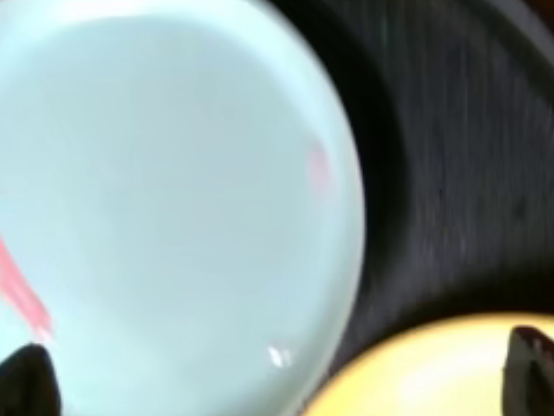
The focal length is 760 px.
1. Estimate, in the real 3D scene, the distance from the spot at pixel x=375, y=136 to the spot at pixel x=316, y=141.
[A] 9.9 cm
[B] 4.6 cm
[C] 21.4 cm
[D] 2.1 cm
D
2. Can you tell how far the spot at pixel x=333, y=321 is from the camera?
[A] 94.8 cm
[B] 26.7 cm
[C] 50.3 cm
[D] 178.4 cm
B
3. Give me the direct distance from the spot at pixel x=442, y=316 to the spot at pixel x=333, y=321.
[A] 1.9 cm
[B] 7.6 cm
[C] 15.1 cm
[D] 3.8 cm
D
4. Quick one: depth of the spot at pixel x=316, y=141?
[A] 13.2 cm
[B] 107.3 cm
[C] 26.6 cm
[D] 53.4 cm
C
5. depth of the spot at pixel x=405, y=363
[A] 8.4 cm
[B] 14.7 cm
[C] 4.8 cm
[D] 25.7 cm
D
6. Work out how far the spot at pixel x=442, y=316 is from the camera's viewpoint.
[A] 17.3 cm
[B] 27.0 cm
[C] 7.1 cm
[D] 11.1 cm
B
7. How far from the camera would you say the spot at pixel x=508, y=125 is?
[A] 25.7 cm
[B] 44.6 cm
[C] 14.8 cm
A
